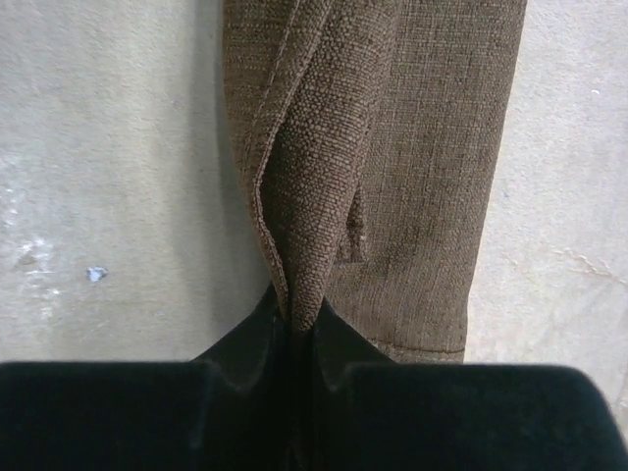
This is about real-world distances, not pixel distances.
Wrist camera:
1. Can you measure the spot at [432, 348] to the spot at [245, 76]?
They're about 5.0 inches apart.
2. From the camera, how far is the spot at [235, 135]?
It's roughly 4.5 inches from the lens.
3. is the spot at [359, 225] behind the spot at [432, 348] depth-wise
nope
